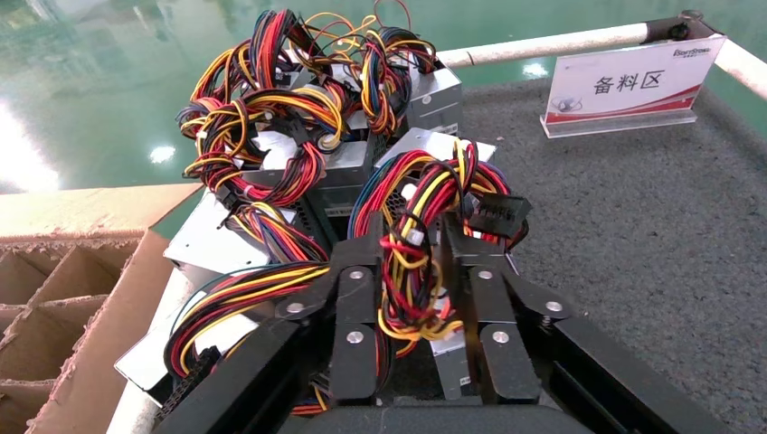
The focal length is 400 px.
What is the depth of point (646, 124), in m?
0.54
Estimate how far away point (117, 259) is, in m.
0.46
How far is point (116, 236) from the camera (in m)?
0.44
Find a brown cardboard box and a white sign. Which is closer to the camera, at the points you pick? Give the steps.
Brown cardboard box: pixel (86, 268), depth ≈ 45.3 cm
White sign: pixel (638, 80), depth ≈ 50.7 cm
Depths: 45.3 < 50.7
Closer to the camera: brown cardboard box
